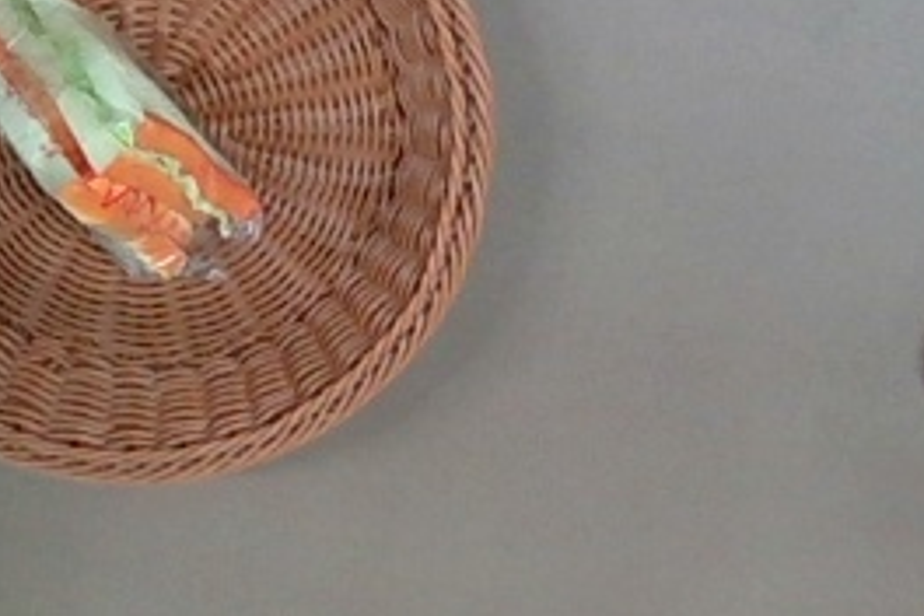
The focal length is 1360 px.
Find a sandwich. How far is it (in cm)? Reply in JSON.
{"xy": [92, 113], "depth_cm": 49.0}
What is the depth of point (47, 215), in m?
0.57
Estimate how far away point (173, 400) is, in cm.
57.0
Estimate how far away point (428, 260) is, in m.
0.54
